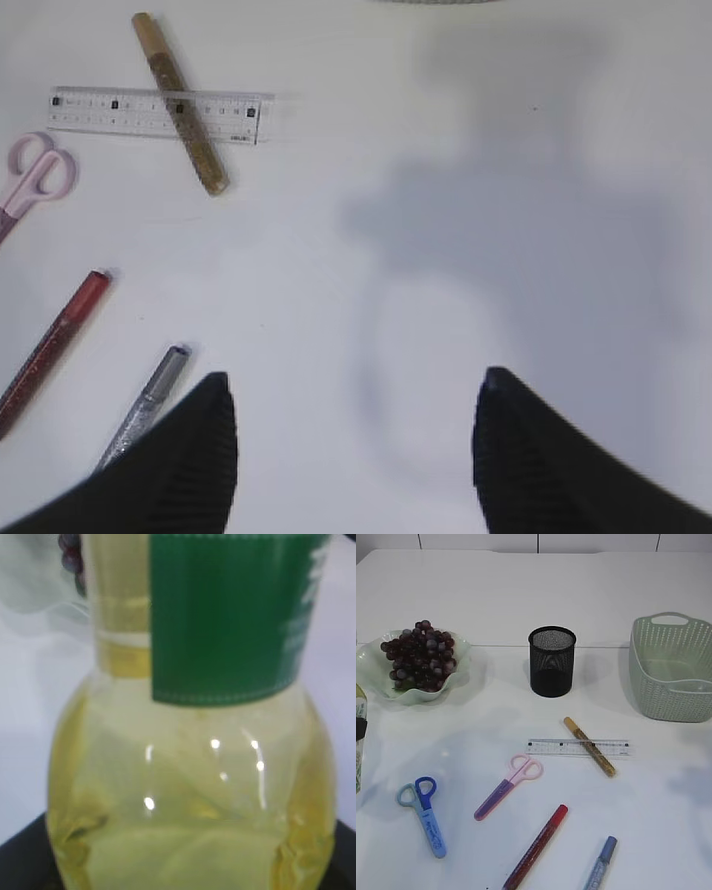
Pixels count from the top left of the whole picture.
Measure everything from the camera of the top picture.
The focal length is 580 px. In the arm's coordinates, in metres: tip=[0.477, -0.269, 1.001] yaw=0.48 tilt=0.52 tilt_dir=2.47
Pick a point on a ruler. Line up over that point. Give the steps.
Ruler: at (151, 114)
Where the gripper would land: (428, 324)
Error right in the image ≈ -0.174 m
Error up in the image ≈ 0.132 m
Image right, in the arm's axes = (cos(yaw), sin(yaw)) = (cos(0.48), sin(0.48)) = (0.887, 0.462)
Image up, in the arm's axes = (-sin(yaw), cos(yaw)) = (-0.462, 0.887)
Move = error right × image right + error up × image up = -0.174 × (0.887, 0.462) + 0.132 × (-0.462, 0.887) = (-0.215, 0.037) m
Goal = tip + move = (0.477, -0.269) + (-0.215, 0.037) = (0.262, -0.232) m
Length of the move = √((-0.215)² + 0.037²) = 0.218 m
Already lined up (within 0.02 m)? 0.218 ≥ 0.02, so no
